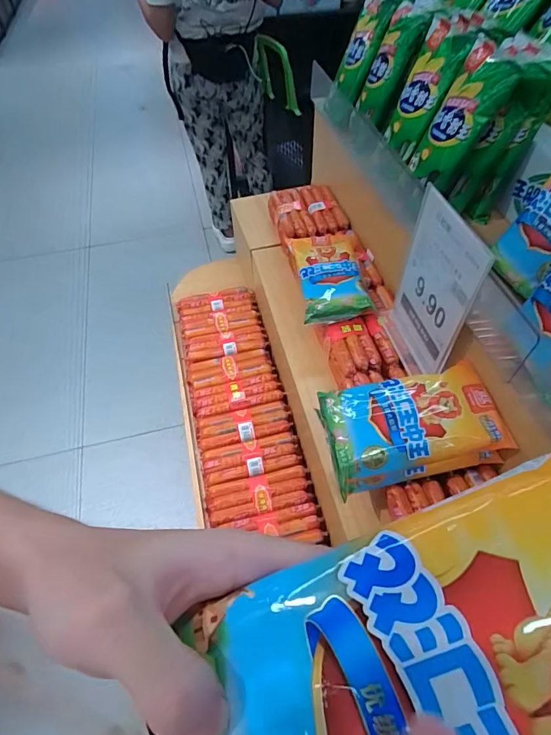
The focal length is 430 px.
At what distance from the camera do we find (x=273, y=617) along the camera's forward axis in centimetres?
14.2

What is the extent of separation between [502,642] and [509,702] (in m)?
0.014

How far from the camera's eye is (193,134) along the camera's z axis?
2103mm

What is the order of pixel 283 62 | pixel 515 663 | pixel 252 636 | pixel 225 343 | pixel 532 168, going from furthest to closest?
pixel 283 62 > pixel 225 343 > pixel 532 168 > pixel 252 636 > pixel 515 663

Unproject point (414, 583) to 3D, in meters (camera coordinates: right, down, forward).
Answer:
(0.043, 0.066, 0.132)

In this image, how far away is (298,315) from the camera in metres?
0.793

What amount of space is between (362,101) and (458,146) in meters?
0.279

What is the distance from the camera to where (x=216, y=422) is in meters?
0.792

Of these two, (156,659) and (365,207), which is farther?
(365,207)

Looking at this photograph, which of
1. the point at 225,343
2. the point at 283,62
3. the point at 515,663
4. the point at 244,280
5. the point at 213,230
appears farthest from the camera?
the point at 213,230

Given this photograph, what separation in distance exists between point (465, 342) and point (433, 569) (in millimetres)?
435

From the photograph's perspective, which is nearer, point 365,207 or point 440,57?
point 440,57

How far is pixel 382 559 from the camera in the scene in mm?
138

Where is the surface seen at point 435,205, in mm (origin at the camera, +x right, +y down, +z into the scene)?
(191, -194, 516)

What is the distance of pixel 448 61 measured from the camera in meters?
0.591

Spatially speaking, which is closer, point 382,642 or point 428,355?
point 382,642

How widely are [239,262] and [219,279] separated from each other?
0.081 m

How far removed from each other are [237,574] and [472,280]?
0.428 meters

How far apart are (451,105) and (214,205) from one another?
195.6 cm

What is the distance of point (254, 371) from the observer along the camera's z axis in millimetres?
861

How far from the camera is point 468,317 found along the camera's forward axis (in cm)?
49.5

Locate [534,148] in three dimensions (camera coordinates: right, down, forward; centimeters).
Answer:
(34.3, -28.9, 56.9)

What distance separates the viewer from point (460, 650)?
12.1cm
